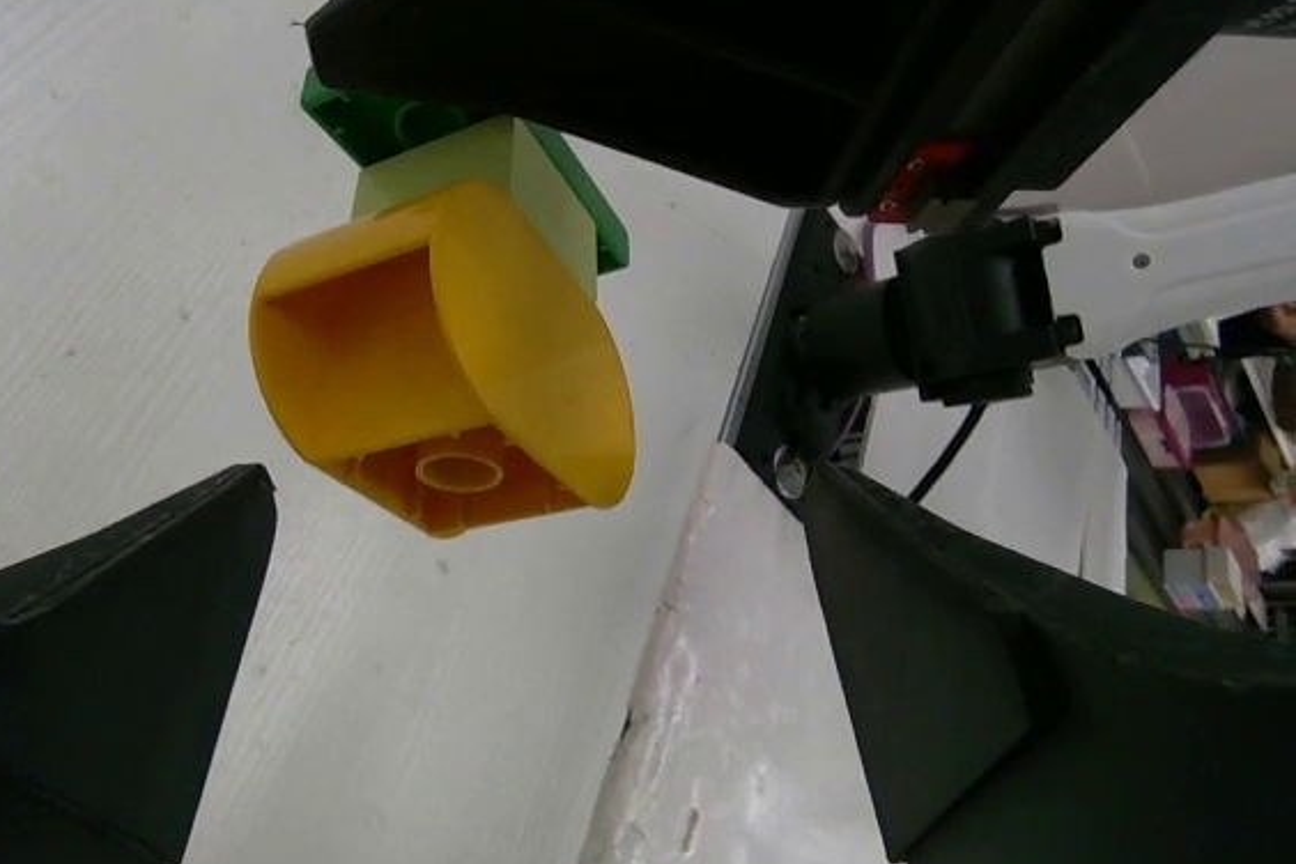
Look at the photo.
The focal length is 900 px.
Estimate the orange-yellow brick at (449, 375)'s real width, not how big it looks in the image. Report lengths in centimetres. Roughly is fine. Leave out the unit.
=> 5
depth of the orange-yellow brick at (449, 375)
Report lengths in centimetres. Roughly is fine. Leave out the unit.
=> 11
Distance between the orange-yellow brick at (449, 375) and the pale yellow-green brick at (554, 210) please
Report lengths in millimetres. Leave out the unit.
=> 42
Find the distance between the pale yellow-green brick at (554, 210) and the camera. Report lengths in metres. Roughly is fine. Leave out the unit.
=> 0.14
